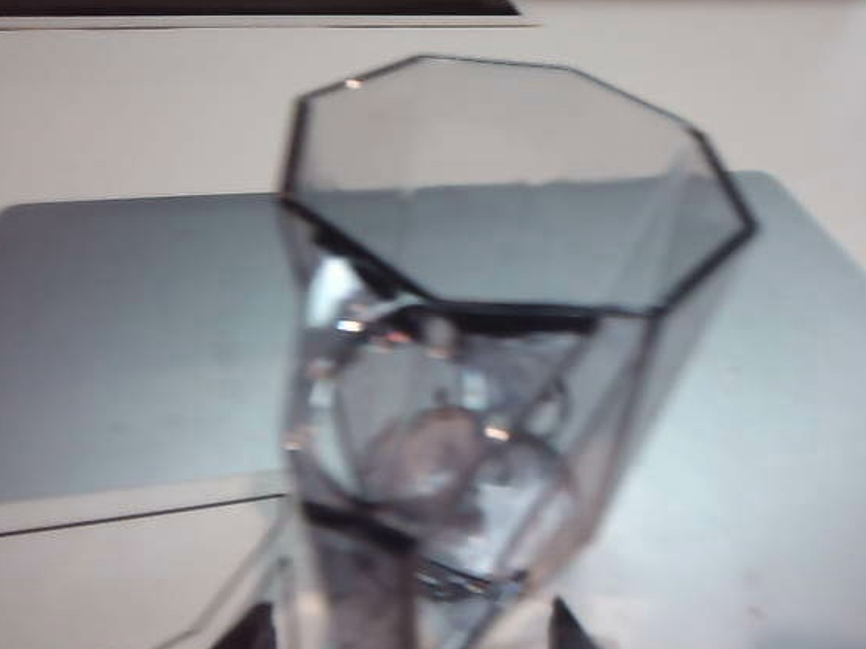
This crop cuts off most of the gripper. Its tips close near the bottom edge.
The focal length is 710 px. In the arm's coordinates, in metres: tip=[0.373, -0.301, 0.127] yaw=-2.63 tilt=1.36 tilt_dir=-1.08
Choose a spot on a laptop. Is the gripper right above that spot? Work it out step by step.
Laptop: pixel (111, 326)
Where the gripper would land: below the picture
Gap right in the picture: about -0.102 m
Gap up in the picture: about 0.123 m
Picture right, in the arm's axes = (cos(yaw), sin(yaw)) = (cos(-2.63), sin(-2.63)) = (-0.872, -0.490)
Picture up, in the arm's axes = (-sin(yaw), cos(yaw)) = (0.490, -0.872)
Move = gap right * picture right + gap up * picture up = -0.102 * (-0.872, -0.490) + 0.123 * (0.490, -0.872) = (0.149, -0.057) m
New position = tip + move = (0.373, -0.301) + (0.149, -0.057) = (0.522, -0.358) m
Distance to move = sqrt(0.149^2 + (-0.057)^2) = 0.160 m
Lined up (within 0.02 m)? 0.160 >= 0.02, so no
